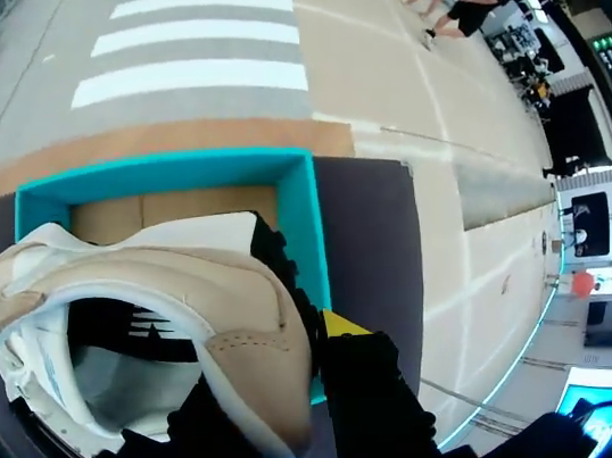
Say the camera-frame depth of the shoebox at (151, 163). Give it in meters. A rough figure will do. 0.2
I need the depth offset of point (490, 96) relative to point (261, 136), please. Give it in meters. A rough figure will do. 1.4
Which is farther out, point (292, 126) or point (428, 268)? point (428, 268)
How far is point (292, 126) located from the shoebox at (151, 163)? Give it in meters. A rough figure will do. 1.1
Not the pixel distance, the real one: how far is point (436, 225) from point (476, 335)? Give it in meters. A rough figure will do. 1.4
